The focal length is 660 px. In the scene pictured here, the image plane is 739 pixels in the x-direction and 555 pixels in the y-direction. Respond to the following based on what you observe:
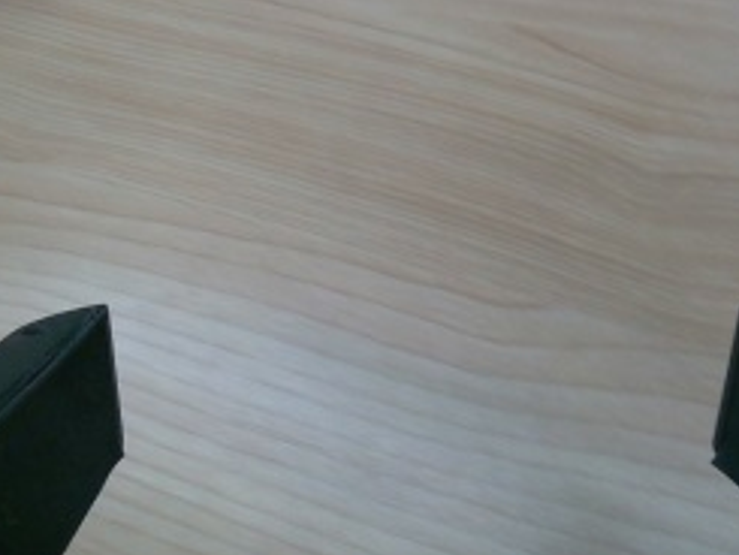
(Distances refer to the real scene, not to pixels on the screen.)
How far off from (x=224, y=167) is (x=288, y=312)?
5.3 cm

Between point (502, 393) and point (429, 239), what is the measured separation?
4.5 centimetres

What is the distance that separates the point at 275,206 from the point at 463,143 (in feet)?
0.185

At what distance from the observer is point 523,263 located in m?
0.168

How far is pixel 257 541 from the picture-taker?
141 millimetres

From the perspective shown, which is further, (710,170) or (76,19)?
(76,19)

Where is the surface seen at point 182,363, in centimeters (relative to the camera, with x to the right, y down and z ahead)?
(-4.7, 2.2, 16.4)

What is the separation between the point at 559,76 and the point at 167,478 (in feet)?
0.511

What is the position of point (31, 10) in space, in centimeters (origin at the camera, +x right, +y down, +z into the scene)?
(-12.5, -9.9, 24.0)

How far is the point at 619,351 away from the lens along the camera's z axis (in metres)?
0.154

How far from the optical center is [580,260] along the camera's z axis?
16.7 centimetres

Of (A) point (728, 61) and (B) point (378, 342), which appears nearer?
(B) point (378, 342)

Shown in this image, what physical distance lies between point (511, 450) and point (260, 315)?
0.070 metres

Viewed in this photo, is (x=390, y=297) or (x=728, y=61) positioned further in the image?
(x=728, y=61)

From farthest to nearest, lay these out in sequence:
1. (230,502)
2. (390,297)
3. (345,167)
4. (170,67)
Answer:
1. (170,67)
2. (345,167)
3. (390,297)
4. (230,502)

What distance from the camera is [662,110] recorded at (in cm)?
18.7

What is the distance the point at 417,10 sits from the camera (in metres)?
0.218

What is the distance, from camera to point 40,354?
7.5 cm

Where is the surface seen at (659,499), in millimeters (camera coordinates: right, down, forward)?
(61, 47, 138)

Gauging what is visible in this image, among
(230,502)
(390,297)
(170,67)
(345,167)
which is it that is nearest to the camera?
(230,502)

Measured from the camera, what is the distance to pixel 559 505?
0.139m

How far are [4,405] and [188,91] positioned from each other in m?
0.163

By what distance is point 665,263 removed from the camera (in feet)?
0.538
